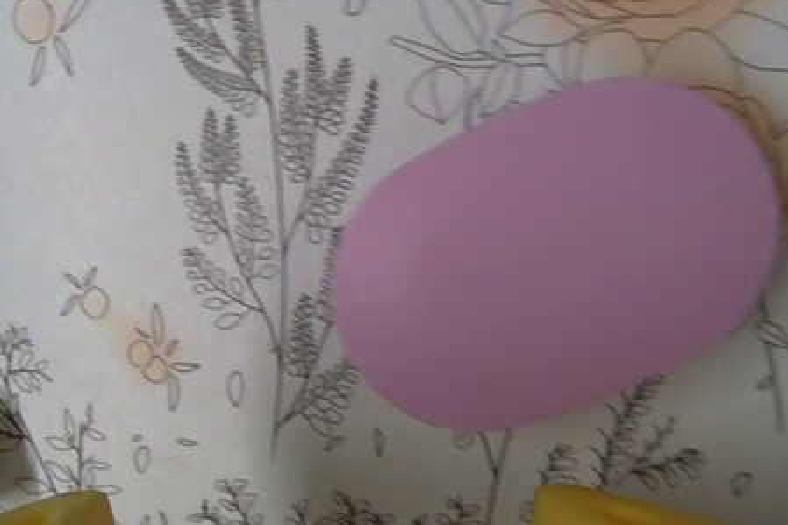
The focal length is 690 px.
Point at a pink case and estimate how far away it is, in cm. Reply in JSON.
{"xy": [555, 251], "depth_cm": 9.9}
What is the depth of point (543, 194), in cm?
9.8
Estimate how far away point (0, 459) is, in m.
0.134
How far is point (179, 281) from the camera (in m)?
0.124
